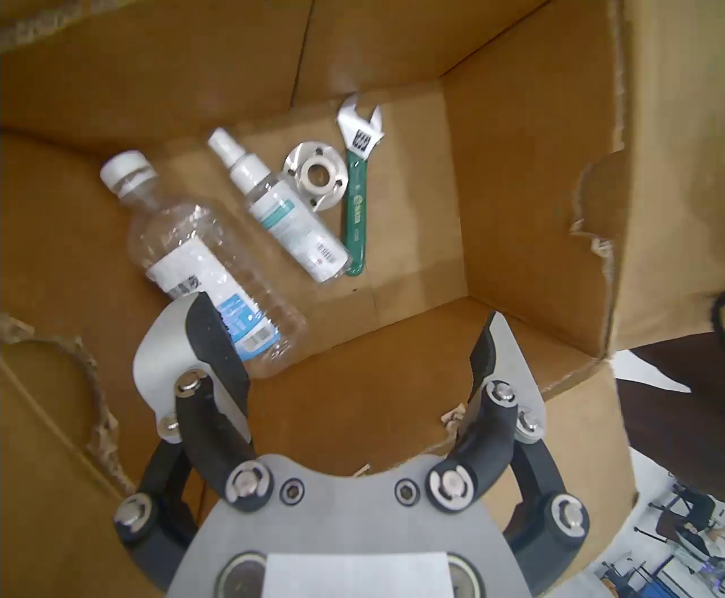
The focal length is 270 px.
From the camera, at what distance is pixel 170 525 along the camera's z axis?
6.3 centimetres

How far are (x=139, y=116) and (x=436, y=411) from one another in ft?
0.823

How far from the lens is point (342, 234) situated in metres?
0.257

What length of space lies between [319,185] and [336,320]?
0.424ft

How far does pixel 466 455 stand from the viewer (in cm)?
6.5

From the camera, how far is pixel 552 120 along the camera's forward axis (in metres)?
0.164

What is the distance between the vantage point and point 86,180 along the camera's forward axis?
0.152 meters

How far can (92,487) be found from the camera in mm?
105

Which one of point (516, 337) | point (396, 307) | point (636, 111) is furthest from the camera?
point (396, 307)

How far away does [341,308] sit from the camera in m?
0.277

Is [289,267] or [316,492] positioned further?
[289,267]

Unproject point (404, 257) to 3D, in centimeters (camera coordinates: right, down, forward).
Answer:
(5.3, -4.7, 28.0)

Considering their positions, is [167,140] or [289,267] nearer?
[167,140]

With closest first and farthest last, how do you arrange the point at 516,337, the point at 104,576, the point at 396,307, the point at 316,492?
the point at 316,492
the point at 104,576
the point at 516,337
the point at 396,307

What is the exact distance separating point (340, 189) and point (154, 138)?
0.138 meters

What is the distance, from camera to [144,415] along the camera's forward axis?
144 millimetres

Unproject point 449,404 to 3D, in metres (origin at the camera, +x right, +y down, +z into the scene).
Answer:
(0.065, 0.068, 0.180)

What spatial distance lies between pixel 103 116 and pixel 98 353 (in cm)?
12.1

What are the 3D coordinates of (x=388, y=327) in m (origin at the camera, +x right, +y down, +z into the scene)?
(0.039, 0.026, 0.293)

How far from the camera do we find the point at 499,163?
0.702 feet

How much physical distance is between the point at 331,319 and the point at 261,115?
18.2 centimetres

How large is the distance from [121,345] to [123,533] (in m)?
0.118

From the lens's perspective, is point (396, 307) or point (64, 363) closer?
point (64, 363)
